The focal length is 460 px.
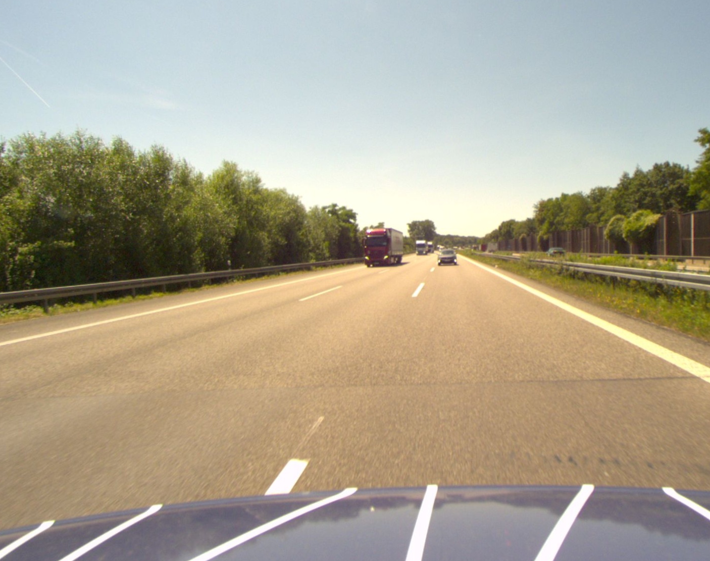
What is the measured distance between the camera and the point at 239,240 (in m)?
35.2

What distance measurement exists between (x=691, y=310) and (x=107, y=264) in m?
23.3

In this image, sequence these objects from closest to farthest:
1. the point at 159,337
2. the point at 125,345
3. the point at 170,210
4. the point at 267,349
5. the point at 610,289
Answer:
1. the point at 267,349
2. the point at 125,345
3. the point at 159,337
4. the point at 610,289
5. the point at 170,210

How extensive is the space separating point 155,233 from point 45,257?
5.63 m

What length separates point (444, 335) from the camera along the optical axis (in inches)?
346

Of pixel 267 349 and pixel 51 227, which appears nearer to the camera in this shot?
pixel 267 349

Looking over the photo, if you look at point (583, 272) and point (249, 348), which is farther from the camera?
point (583, 272)

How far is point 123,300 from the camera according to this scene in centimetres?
2191

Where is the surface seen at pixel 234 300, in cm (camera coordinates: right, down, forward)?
(-430, 70, 1834)

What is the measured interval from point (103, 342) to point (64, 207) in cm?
1349

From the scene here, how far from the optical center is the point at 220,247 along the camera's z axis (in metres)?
34.3

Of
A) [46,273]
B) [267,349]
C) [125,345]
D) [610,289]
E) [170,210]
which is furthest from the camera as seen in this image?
[170,210]

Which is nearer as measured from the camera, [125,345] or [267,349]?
[267,349]

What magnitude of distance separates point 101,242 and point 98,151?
4.02m

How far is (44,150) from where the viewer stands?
842 inches

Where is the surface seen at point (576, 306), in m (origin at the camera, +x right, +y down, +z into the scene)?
(5.84, 0.70, 11.28)

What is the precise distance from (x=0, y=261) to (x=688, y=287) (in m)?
22.0

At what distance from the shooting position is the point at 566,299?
1304 cm

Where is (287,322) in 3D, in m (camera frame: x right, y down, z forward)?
(-1.52, 1.01, 11.79)

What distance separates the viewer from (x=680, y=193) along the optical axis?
51.9 meters

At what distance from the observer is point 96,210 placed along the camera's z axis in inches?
887

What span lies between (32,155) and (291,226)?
23637 mm

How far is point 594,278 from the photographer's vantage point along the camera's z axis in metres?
15.0
